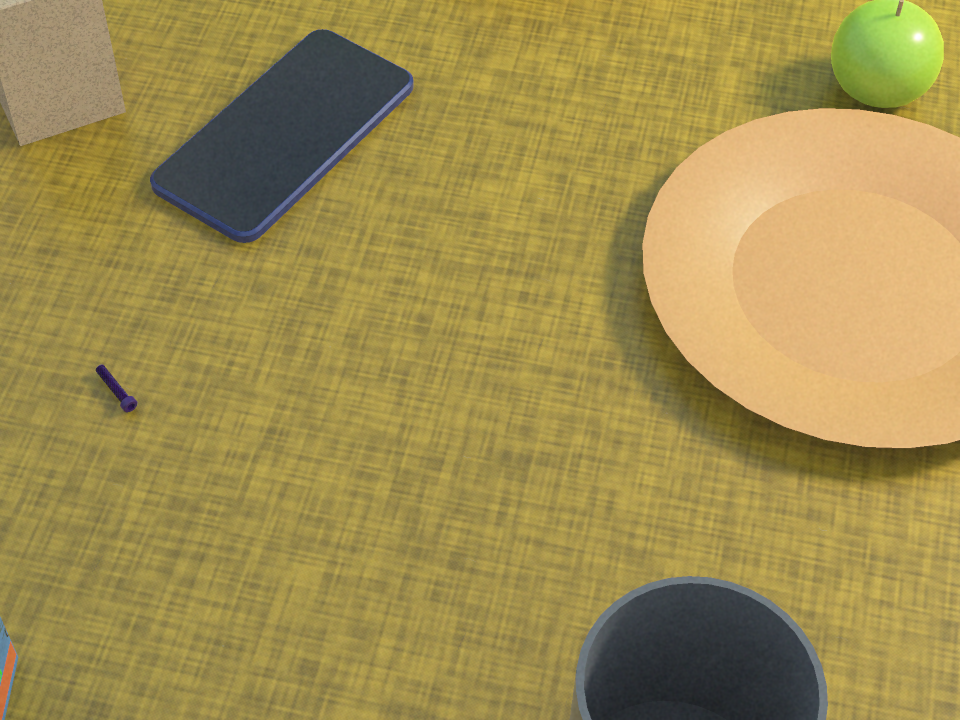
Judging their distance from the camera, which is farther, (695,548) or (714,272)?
(714,272)

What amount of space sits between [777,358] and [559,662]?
195mm

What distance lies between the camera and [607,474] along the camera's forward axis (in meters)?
0.798

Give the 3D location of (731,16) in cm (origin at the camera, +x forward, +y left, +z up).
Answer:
(98.7, -14.5, 19.9)

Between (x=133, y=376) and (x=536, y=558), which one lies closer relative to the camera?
(x=536, y=558)

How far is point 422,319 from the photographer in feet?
2.794

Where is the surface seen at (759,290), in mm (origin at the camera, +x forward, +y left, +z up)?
(861, -141, 35)

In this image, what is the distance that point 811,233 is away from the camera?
2.899 ft

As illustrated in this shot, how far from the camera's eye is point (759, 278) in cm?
86.5

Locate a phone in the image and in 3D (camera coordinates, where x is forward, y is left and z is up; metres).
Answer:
(281, 135), at (0.914, 0.106, 0.120)

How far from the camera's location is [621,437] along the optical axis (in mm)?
811

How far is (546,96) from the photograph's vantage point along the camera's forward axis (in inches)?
37.24

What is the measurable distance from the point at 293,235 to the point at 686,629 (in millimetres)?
324

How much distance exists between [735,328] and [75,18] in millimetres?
369

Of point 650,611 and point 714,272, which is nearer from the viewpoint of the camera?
point 650,611

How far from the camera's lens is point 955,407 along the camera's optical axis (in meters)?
0.808

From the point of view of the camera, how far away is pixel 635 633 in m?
0.667

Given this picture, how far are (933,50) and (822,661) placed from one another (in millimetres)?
352
